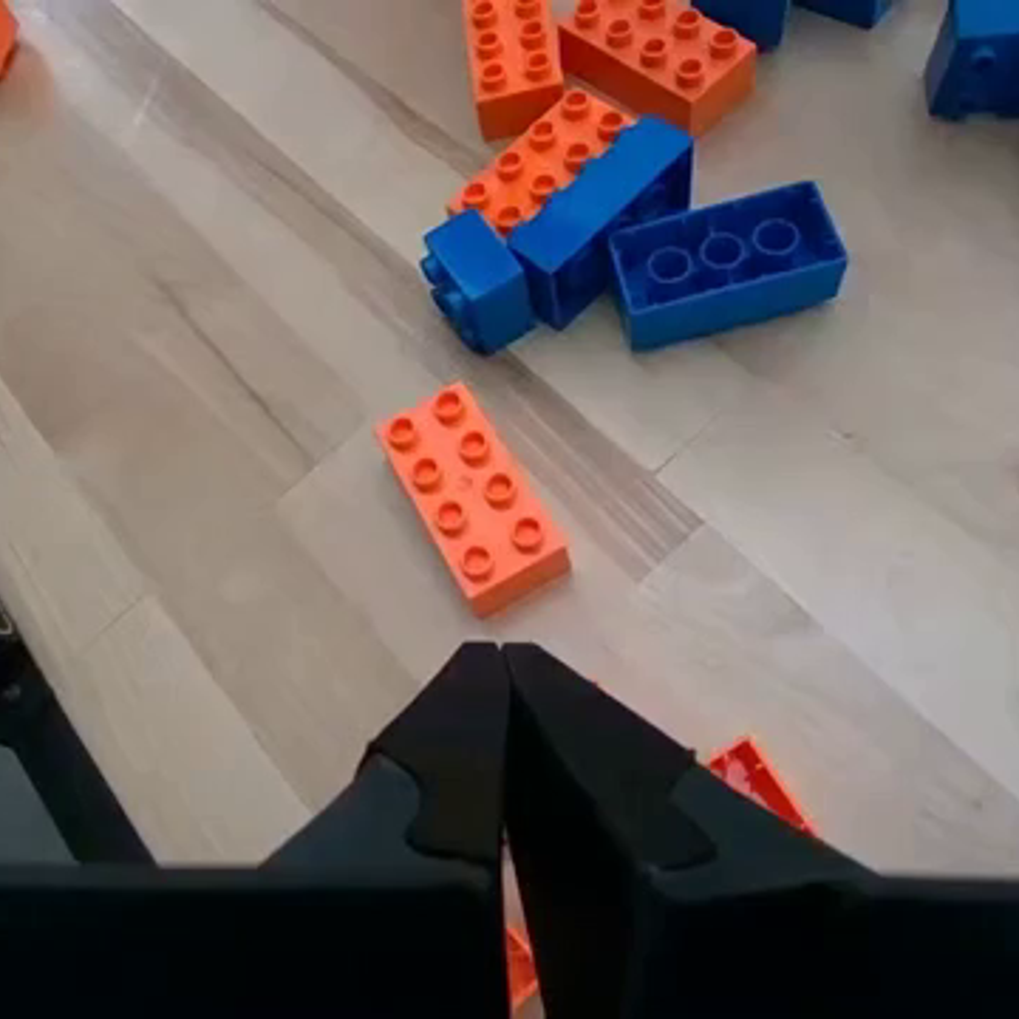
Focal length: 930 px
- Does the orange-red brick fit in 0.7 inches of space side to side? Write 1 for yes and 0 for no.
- 0
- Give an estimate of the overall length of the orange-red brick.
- 2.6 inches
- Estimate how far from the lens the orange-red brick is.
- 10.4 inches
